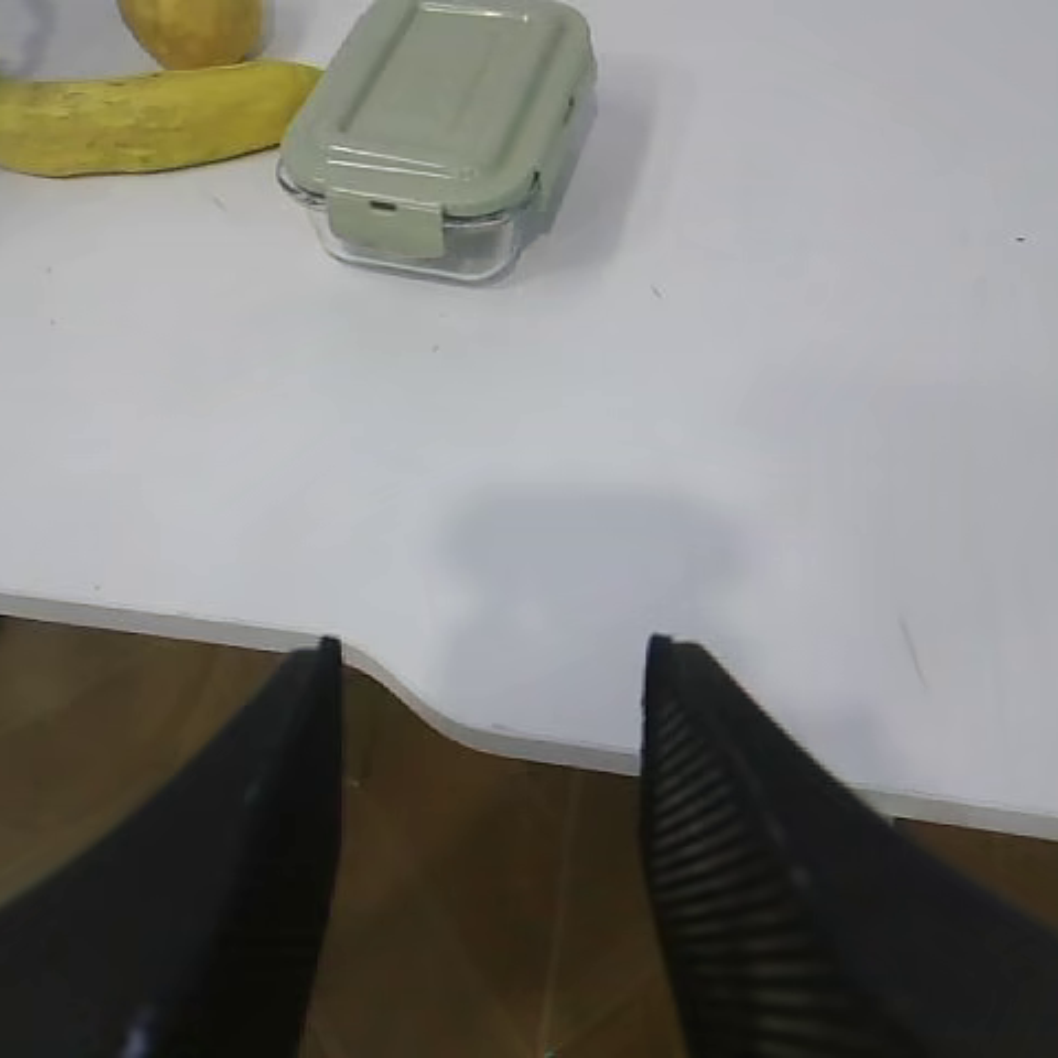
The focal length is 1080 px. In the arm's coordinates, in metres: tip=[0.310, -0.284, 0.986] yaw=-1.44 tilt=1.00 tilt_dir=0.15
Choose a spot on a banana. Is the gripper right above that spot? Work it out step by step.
Banana: pixel (150, 122)
Spot straight below the gripper: (499, 995)
Gap right in the picture ≈ -0.147 m
Gap up in the picture ≈ 0.358 m
Picture right, in the arm's axes = (cos(yaw), sin(yaw)) = (cos(-1.44), sin(-1.44)) = (0.130, -0.991)
Picture up, in the arm's axes = (-sin(yaw), cos(yaw)) = (0.991, 0.130)
Move = gap right × picture right + gap up × picture up = -0.147 × (0.130, -0.991) + 0.358 × (0.991, 0.130) = (0.336, 0.192) m
New position = tip + move = (0.310, -0.284) + (0.336, 0.192) = (0.646, -0.092) m
Length of the move = √(0.336² + 0.192²) = 0.387 m
Lined up (within 0.02 m)? 0.387 ≥ 0.02, so no
